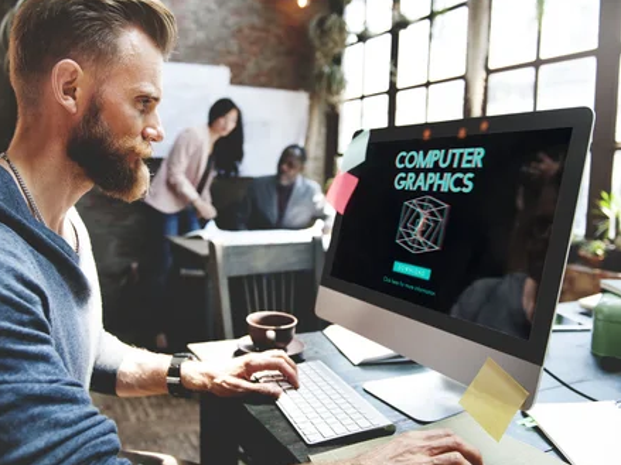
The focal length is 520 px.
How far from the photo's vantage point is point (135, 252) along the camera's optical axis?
4.54 meters

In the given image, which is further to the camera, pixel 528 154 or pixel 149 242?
pixel 149 242

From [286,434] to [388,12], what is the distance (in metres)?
4.17

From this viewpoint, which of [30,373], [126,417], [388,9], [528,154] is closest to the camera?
[30,373]

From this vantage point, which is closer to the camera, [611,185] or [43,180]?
[43,180]

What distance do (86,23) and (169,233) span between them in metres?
3.59

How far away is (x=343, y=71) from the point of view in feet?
16.3

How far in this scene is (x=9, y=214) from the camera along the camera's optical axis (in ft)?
2.44

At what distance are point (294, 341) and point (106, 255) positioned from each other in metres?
3.61

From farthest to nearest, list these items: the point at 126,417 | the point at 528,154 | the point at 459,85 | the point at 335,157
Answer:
the point at 335,157
the point at 459,85
the point at 126,417
the point at 528,154

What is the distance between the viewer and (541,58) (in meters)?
3.06

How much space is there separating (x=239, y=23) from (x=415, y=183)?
430 centimetres

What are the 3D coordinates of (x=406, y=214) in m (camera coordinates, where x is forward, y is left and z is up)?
(1.09, -0.20, 0.04)

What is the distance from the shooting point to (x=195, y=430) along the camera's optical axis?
8.61 feet

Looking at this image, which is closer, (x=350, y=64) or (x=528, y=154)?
(x=528, y=154)

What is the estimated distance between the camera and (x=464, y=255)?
3.17 ft

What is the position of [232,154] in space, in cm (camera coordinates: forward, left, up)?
(483, 73, 73)

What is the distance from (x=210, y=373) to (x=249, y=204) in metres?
3.54

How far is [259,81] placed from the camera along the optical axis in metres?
5.01

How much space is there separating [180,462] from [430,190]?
2.89 feet

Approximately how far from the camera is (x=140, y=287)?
4.35 metres

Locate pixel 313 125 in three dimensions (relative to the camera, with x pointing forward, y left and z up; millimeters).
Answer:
(5233, -24, 1078)

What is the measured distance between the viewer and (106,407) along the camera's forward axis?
281 cm
